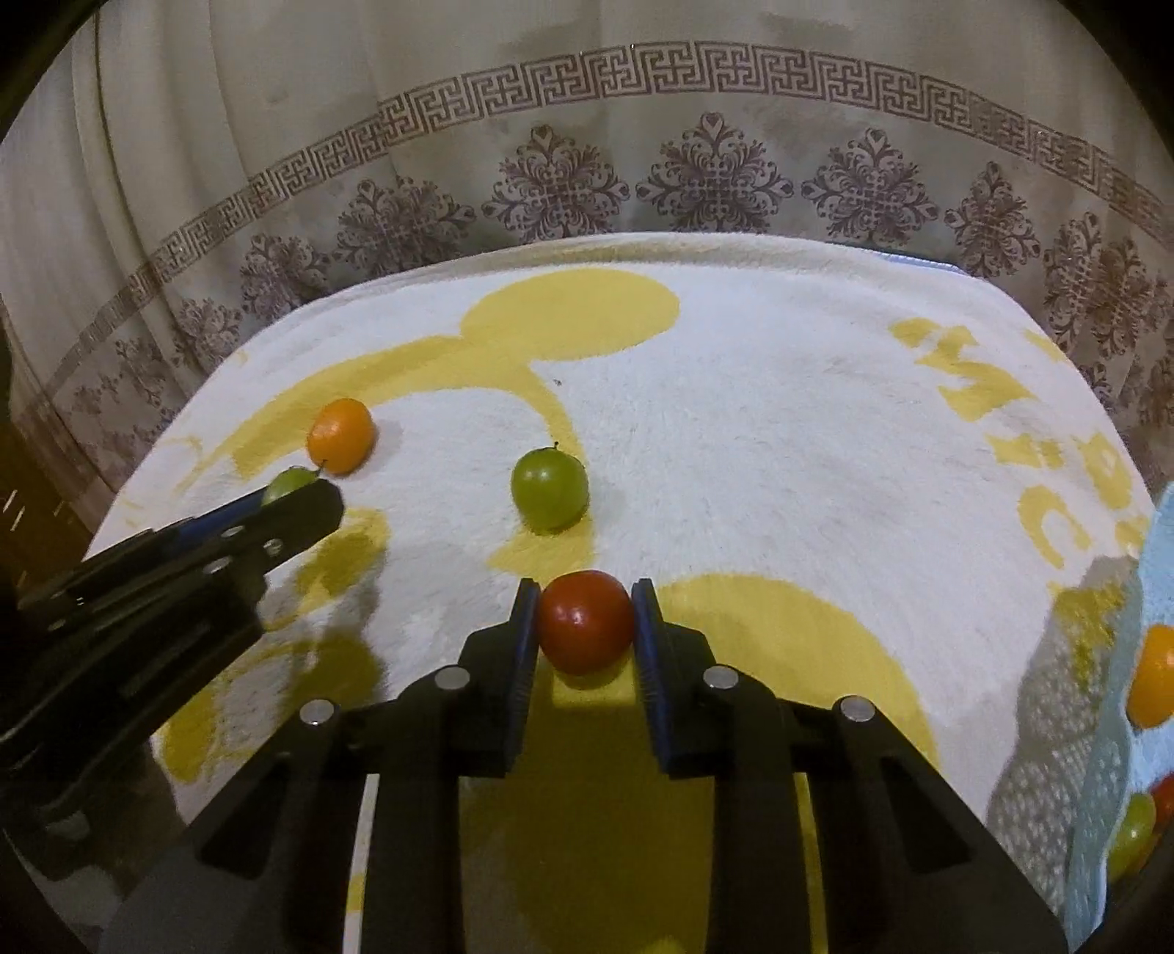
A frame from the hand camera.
Looking at the red tomato @ (585,621) and the green tomato @ (548,485), the camera sits closer to the red tomato.
The width of the green tomato @ (548,485) is 2.8 cm.
